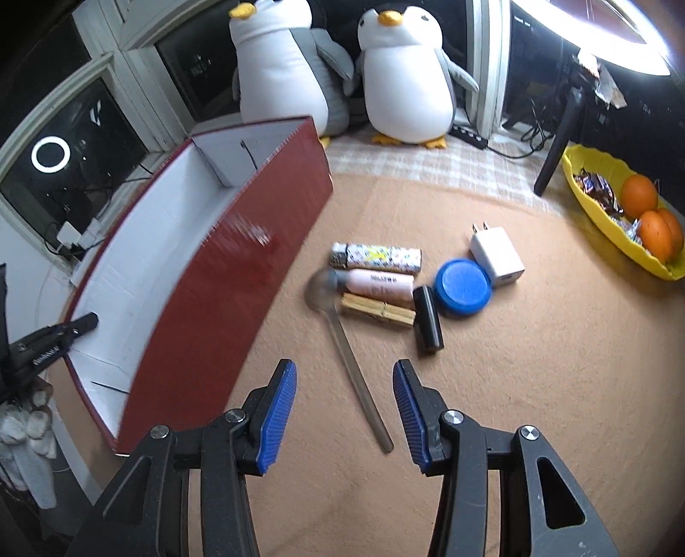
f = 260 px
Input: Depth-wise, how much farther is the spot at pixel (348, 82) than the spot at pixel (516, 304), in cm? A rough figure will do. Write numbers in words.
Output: Eight centimetres
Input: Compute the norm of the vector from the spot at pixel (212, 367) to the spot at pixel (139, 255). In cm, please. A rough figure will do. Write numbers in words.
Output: Nineteen centimetres
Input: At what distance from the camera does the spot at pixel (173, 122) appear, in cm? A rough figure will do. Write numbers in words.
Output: Forty-five centimetres
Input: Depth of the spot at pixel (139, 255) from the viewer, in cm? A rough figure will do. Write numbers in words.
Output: Twenty-five centimetres
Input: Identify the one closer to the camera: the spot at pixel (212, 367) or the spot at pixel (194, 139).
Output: The spot at pixel (212, 367)
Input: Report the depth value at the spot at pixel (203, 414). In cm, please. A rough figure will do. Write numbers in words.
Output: Seventeen centimetres
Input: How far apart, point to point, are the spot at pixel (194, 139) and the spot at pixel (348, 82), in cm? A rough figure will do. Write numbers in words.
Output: Twenty-two centimetres
